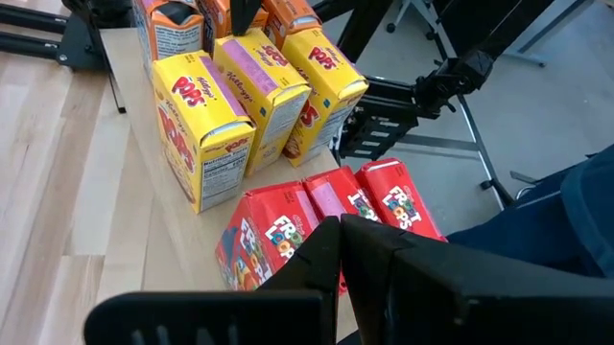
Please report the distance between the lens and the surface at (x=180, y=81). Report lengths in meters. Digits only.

0.210

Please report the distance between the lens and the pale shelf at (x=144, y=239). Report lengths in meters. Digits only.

0.396

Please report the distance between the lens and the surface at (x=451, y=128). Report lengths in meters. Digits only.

2.077

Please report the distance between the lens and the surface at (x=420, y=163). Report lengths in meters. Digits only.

1.823

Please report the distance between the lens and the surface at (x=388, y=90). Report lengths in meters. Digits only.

0.680

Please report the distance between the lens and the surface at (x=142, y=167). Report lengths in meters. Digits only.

0.434

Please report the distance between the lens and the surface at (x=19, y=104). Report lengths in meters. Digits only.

0.415

